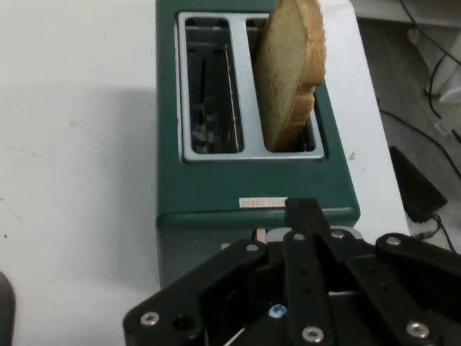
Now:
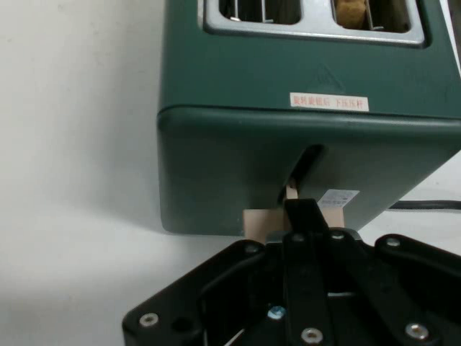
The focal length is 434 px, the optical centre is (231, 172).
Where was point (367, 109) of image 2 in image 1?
hidden
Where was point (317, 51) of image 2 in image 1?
[255, 169]
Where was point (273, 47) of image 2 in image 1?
[227, 169]
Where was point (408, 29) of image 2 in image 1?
[313, 148]
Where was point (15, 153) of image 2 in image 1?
[44, 244]
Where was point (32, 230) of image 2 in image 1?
[61, 304]
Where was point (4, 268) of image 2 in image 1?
[41, 336]
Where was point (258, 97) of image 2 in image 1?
[219, 203]
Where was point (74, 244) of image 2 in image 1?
[94, 312]
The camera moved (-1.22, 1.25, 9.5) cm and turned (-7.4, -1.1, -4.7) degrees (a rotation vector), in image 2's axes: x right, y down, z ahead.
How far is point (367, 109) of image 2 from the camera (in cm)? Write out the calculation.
Same point in image 1: hidden, so can't triangulate
Estimated depth ≈ 16.5 cm
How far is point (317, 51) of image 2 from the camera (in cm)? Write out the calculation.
Same point in image 1: (255, 169)
Lens distortion: small
Corrected for the turn = (255, 169) rotated by (7.4, 1.1, 4.7) degrees = (266, 115)
Parallax in y = 115 - 51 = 64 px
Pixels from centre = 115 - 172 = -57 px
Depth = (focal length × move down - pixels from centre × move ahead) / parallax = (434 × 1.25 - (-57) × 9.5) / 64 = (542.5 - (-541.5)) / 64 = 1084 / 64 = 16.9 cm
